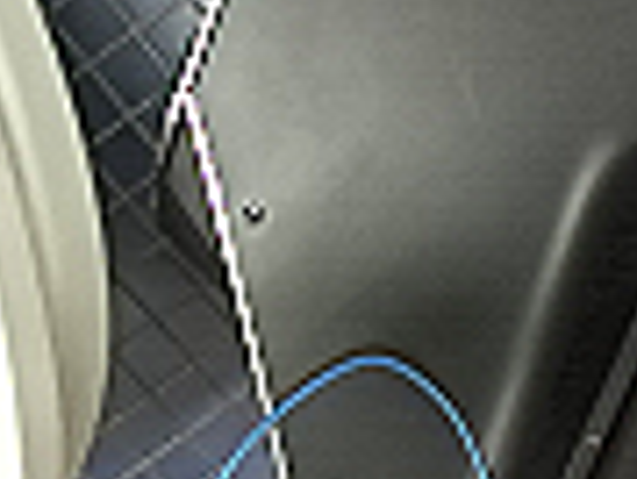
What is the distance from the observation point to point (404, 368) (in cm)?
30.2

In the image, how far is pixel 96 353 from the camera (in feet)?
0.726

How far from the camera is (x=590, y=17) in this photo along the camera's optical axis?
0.304m

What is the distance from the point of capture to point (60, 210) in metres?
0.204

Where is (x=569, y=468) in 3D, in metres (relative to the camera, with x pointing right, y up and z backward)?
(0.115, -0.105, -0.276)

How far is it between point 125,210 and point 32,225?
451mm

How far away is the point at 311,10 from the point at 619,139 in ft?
0.523

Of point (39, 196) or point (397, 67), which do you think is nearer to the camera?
point (39, 196)

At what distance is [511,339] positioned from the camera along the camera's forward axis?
30.5 centimetres

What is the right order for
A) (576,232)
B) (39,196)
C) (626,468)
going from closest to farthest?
1. (39,196)
2. (626,468)
3. (576,232)

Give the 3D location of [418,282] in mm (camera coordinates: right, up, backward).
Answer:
(48, -21, -305)

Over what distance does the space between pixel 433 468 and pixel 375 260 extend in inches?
4.25

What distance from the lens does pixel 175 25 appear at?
0.602 m

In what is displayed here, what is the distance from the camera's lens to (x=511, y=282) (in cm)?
30.4

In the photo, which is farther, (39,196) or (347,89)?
(347,89)

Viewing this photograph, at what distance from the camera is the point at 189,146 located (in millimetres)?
304

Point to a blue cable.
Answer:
(454,411)

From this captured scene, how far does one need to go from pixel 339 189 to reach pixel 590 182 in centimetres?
12.2
